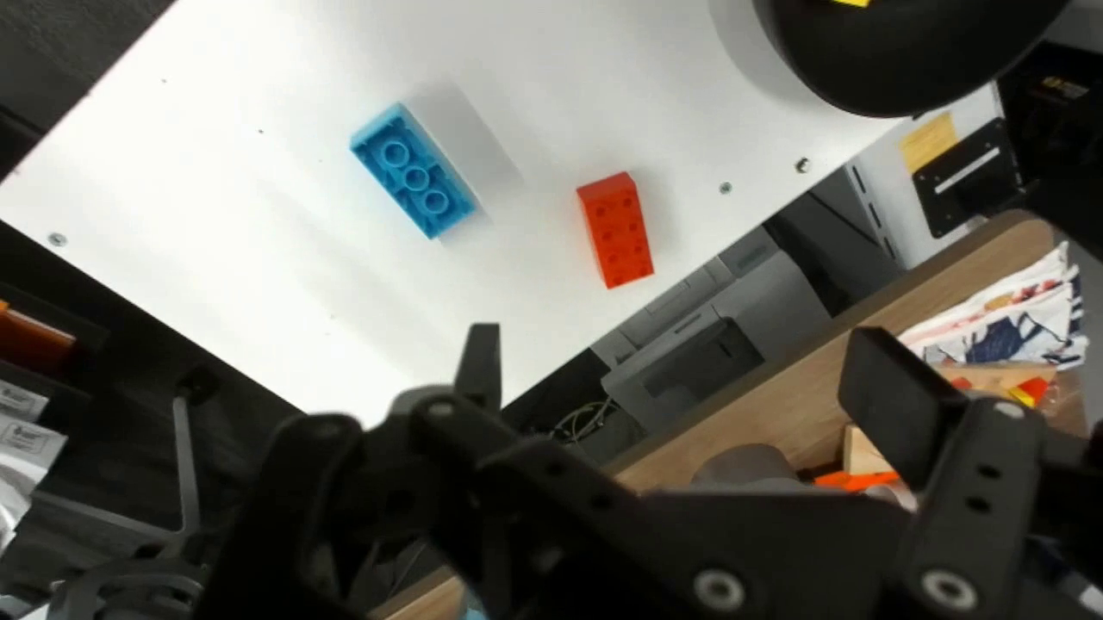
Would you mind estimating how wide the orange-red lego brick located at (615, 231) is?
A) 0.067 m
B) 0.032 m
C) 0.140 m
B
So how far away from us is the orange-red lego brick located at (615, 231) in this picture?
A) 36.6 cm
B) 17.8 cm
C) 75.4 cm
A
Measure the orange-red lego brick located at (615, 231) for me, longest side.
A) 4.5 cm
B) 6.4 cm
B
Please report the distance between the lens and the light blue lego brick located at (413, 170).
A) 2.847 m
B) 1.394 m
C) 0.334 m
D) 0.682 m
C
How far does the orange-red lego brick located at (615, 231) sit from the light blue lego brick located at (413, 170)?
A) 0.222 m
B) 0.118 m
B
